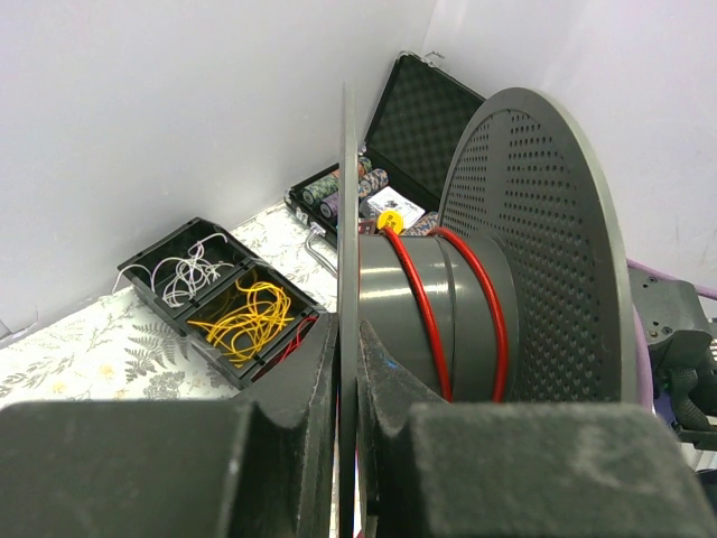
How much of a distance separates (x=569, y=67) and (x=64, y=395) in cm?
86.3

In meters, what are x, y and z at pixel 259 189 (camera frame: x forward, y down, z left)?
(0.774, -0.146, 0.159)

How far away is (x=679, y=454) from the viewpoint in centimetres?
3.1

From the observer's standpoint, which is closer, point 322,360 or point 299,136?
point 322,360

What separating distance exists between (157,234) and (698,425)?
0.667 m

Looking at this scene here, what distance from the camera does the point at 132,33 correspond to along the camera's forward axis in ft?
1.467

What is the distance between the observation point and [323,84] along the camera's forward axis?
0.706 meters

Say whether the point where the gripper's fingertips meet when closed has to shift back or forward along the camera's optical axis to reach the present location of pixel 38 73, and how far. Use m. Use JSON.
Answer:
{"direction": "forward", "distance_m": 0.262}

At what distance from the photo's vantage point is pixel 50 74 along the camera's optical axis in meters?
0.419

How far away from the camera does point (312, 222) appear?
784mm

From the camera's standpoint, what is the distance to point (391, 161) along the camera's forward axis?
35.04 inches

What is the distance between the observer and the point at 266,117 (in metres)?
0.665

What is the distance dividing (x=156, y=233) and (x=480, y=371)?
0.620m

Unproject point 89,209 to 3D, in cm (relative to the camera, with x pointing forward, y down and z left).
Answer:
(55.2, -8.1, 33.0)

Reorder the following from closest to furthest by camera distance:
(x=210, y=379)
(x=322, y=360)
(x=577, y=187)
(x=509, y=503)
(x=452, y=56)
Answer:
1. (x=509, y=503)
2. (x=322, y=360)
3. (x=577, y=187)
4. (x=210, y=379)
5. (x=452, y=56)

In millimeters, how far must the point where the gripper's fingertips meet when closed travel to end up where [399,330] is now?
19

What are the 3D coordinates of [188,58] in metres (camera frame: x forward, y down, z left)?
(0.510, -0.251, 0.189)

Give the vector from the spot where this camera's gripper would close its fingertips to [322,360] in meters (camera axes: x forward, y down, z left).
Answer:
(-0.049, 0.002, 0.005)

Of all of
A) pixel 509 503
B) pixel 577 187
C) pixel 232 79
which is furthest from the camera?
pixel 232 79

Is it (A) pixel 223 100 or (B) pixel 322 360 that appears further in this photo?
(A) pixel 223 100

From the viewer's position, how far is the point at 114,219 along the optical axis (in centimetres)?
59.2

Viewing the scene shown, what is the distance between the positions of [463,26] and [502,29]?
74 millimetres

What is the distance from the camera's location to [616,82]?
2.092 ft

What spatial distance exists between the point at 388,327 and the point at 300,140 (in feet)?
2.195

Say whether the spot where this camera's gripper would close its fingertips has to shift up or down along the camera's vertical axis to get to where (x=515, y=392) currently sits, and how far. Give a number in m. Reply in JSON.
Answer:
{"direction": "down", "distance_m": 0.024}

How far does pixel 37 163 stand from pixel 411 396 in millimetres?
538

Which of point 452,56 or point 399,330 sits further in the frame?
point 452,56
